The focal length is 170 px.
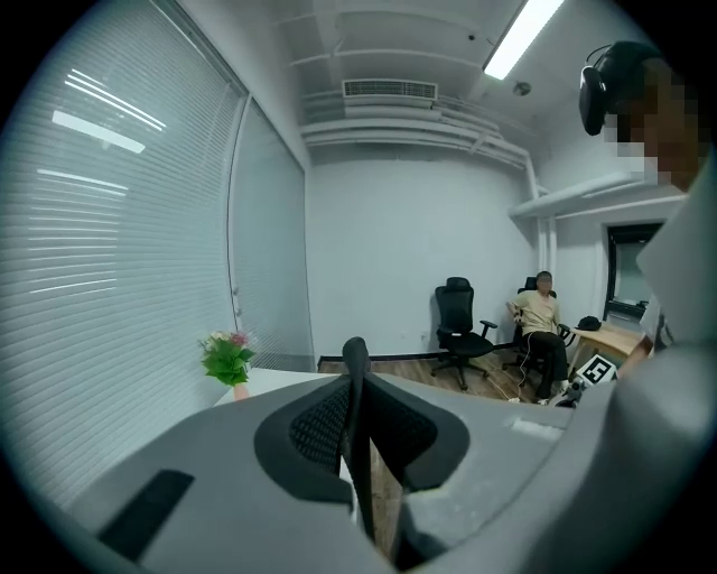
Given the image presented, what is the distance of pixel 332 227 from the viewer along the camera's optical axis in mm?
1988

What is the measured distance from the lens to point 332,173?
1946mm

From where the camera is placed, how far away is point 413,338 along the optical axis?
2.185 meters

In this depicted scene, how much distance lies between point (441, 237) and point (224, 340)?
7.625 feet

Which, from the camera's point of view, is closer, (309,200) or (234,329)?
(234,329)

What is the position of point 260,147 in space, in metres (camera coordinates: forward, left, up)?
(0.853, 0.672, 0.943)

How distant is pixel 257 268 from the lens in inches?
37.14

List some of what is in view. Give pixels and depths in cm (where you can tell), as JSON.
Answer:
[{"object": "seated person", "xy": [543, 324]}, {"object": "office chair", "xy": [456, 320], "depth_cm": 191.4}]

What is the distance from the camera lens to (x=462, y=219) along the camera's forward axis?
199.8 cm

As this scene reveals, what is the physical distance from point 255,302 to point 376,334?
159.5 centimetres

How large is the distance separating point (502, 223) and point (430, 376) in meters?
2.396

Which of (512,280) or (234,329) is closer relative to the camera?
(234,329)

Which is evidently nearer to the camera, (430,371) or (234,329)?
(234,329)

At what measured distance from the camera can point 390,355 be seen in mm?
2222

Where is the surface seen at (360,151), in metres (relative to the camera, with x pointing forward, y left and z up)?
(1.930, -0.004, 1.821)

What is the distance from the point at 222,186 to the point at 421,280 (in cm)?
210.1

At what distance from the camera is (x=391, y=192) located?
1.970m

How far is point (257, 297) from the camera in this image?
0.939 metres
